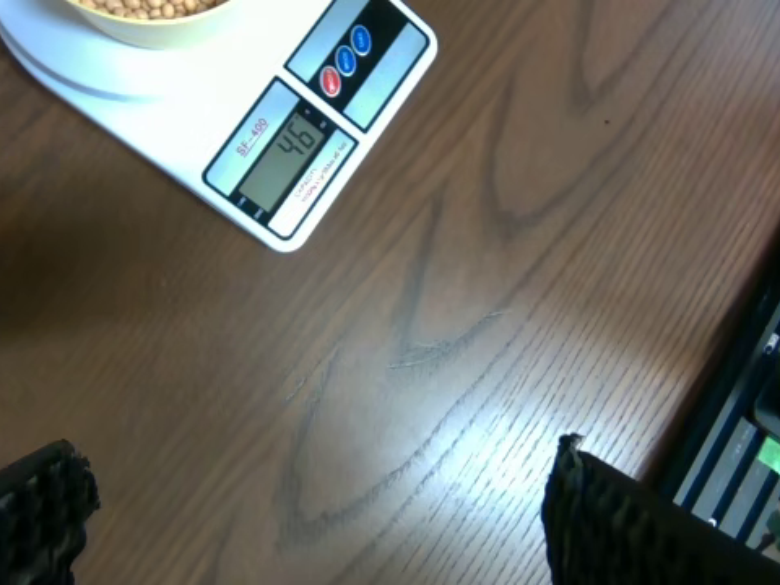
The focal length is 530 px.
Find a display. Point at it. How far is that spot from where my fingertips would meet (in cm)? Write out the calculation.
Where the fingertips would meet: at (319, 479), depth ≈ 9.5 cm
Display: at (299, 138), depth ≈ 27.7 cm
Ahead = object depth - fingertip depth = 27.7 - 9.5 = 18.2 cm
Right of the fingertips ≈ -1.2 cm
Down from the fingertips ≈ -11.4 cm
Total distance = √(ahead² + right² + down²) = √(18.2² + (-1.2)² + (-11.4)²) = 21.5 cm
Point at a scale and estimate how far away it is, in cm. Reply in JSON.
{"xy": [257, 111], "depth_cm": 27.1}
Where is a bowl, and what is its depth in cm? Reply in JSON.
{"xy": [174, 33], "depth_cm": 22.2}
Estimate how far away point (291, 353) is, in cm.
28.9
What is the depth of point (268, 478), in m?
0.28
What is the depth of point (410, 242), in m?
0.30
